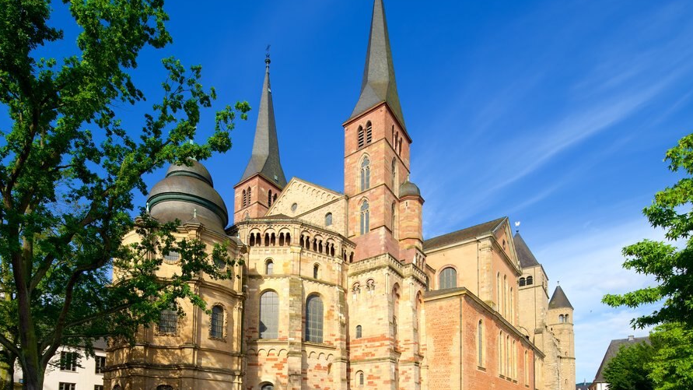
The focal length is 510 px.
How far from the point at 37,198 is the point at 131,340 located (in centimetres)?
715

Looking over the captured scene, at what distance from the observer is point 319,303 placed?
30.9 metres

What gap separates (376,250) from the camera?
32.6 meters

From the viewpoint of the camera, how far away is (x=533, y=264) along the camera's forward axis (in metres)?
59.8

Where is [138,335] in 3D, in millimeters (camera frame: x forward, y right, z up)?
(23853, -9969, -6693)

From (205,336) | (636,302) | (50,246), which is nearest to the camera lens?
(50,246)

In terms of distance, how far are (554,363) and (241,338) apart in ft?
125

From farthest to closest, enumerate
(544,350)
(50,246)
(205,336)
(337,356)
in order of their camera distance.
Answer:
(544,350) > (337,356) > (205,336) > (50,246)

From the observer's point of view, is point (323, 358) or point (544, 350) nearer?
point (323, 358)

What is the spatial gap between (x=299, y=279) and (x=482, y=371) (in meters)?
14.8

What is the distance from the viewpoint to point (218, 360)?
25873 millimetres

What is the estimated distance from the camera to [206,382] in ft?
81.9

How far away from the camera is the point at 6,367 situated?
66.8 feet

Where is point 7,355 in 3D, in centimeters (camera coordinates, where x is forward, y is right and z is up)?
(1853, -1272, -601)

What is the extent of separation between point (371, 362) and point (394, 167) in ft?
44.8

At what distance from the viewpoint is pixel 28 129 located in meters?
11.8

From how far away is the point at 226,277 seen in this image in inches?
677

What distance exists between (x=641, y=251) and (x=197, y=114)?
12.8m

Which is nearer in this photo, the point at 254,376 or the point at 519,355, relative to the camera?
the point at 254,376

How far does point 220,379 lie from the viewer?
2567 cm

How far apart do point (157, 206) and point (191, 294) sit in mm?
15522

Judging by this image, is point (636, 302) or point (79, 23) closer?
point (79, 23)

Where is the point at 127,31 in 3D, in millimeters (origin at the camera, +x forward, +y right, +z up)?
(12778, -5667, 4218)
